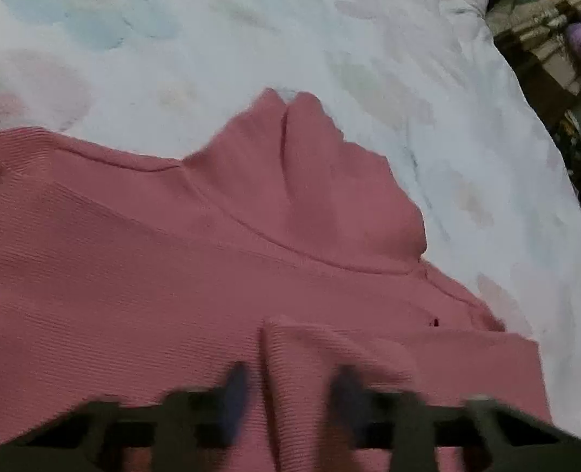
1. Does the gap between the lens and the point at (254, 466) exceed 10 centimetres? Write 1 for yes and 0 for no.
1
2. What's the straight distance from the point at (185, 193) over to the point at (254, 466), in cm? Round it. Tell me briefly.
Roughly 14 centimetres.
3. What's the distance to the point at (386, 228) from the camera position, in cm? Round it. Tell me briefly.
Estimated at 28 centimetres.
